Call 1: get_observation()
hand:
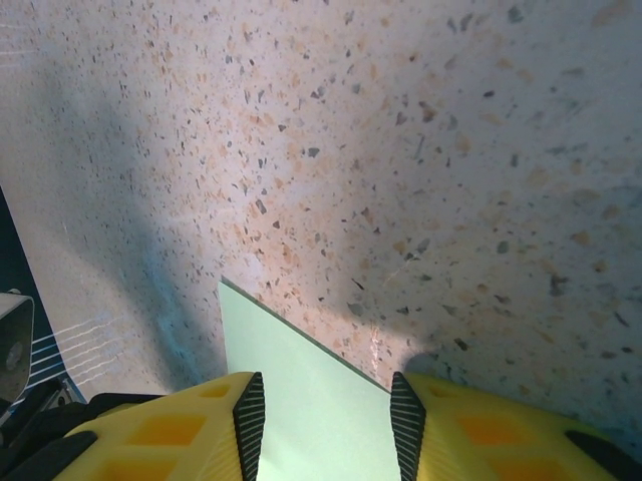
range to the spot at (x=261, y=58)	9.5 cm
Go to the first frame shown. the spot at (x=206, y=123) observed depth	12.1 cm
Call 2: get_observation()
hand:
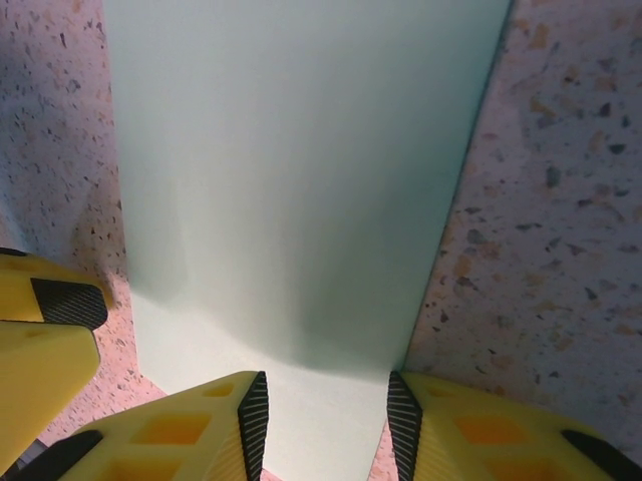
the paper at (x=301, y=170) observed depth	8.5 cm
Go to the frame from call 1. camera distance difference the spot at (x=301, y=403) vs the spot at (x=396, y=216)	5.0 cm
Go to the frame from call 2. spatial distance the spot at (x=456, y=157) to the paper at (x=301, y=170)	3.3 cm
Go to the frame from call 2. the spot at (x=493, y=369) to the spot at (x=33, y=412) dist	10.9 cm
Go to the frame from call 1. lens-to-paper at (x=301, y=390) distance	12.8 cm
